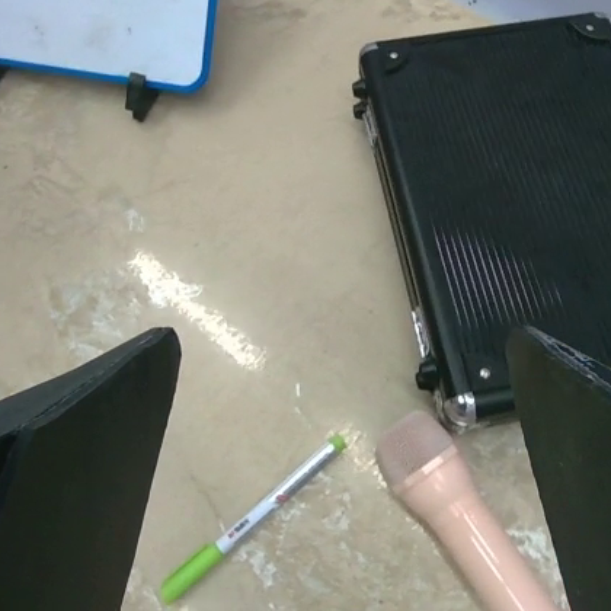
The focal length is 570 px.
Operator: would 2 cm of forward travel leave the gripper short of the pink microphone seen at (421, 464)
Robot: yes
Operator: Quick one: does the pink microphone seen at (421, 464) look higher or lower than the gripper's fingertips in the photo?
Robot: lower
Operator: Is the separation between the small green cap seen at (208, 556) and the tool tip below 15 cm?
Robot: no
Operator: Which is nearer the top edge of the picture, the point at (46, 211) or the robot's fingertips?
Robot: the point at (46, 211)
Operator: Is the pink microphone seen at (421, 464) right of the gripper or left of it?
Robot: right
